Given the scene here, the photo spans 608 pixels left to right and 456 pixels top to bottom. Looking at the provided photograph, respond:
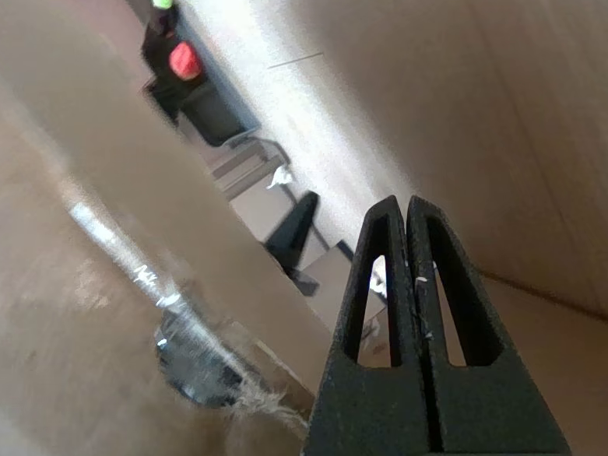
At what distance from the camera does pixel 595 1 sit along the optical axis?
145 millimetres

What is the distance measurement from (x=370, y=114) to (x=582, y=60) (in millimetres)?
220

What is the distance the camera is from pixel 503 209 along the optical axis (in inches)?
11.22

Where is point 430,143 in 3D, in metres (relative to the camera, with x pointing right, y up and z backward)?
(0.080, 0.054, -0.314)

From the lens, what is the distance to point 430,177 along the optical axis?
350 mm

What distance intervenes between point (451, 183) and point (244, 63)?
0.416 meters

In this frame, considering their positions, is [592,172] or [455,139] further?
[455,139]

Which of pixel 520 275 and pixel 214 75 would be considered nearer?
pixel 520 275

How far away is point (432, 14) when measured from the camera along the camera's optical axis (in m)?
0.226

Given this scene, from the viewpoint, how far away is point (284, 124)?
0.685 m

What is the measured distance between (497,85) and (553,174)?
48 millimetres

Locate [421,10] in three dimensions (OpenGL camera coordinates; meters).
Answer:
(0.055, 0.102, -0.232)

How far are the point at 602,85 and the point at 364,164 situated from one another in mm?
311

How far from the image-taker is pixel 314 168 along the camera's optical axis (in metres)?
0.699

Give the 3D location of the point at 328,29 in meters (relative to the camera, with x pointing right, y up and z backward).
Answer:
(0.017, 0.135, -0.343)

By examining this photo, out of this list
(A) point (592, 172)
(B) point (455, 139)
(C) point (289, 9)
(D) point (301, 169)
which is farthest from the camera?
(D) point (301, 169)

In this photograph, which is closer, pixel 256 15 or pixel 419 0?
pixel 419 0

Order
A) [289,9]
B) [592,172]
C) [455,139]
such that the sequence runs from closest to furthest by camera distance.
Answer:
[592,172]
[455,139]
[289,9]

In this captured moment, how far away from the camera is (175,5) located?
0.856m

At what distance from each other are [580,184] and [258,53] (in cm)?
42.7

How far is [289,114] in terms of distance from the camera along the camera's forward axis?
2.014ft

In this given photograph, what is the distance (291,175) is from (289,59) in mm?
446

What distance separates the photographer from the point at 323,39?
0.364 metres
